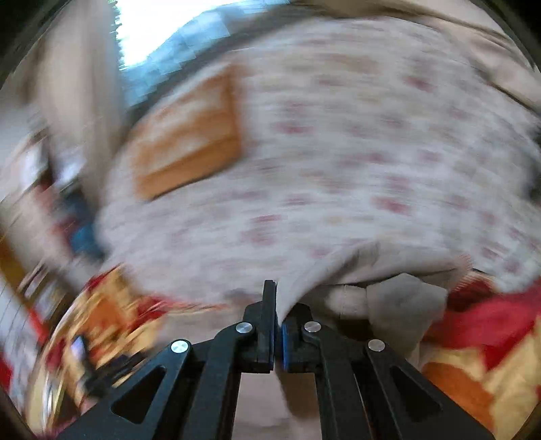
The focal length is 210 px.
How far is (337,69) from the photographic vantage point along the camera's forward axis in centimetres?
27.9

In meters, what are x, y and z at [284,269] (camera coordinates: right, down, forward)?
(0.019, 0.073, 0.393)

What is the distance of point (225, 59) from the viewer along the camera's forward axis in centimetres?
34.0

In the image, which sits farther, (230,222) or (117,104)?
(117,104)

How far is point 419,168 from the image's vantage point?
0.944 ft

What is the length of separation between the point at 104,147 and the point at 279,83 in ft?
2.757

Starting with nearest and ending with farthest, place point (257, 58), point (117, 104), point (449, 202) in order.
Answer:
point (449, 202) < point (257, 58) < point (117, 104)

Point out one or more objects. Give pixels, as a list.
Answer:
- beige garment (389, 294)

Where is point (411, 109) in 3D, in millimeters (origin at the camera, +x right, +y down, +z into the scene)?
(243, -216, 262)

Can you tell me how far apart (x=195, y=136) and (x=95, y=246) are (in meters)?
0.995

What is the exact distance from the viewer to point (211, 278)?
0.477m

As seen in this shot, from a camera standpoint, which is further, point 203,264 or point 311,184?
point 203,264

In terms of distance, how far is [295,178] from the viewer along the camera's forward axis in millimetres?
392

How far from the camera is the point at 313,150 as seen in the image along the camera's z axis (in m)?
0.358

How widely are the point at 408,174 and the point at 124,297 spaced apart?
0.883 m

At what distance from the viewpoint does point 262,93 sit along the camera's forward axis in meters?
0.340

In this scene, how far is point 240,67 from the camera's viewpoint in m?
0.333

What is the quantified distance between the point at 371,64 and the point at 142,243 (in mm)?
813
